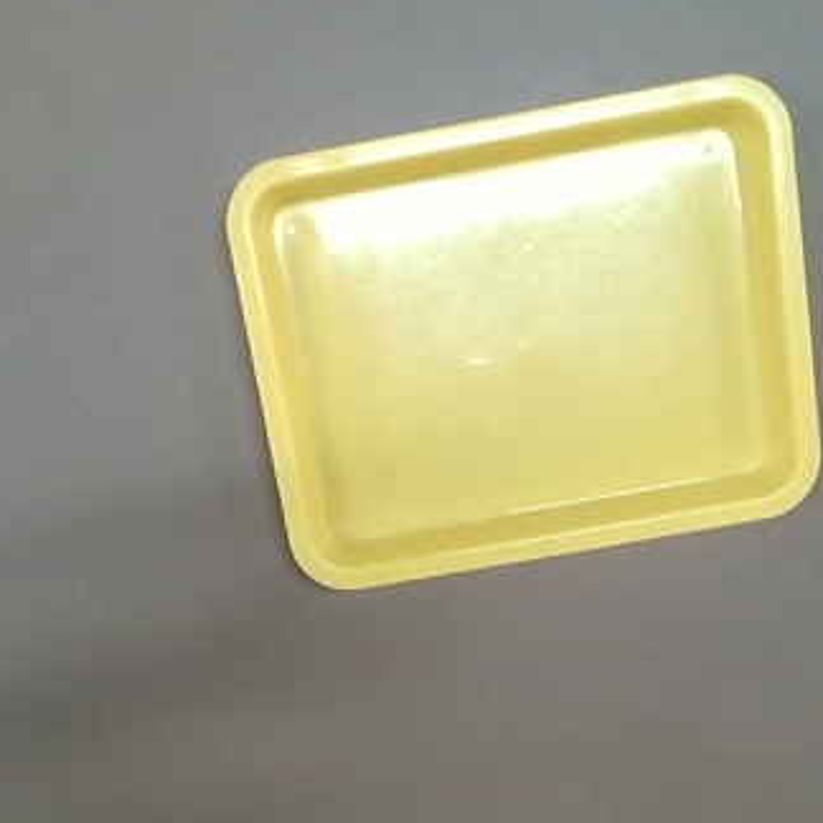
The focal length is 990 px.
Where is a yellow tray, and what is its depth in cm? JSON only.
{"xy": [527, 326], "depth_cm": 61.2}
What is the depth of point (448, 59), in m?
0.580
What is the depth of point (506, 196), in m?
0.597
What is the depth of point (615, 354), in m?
0.615
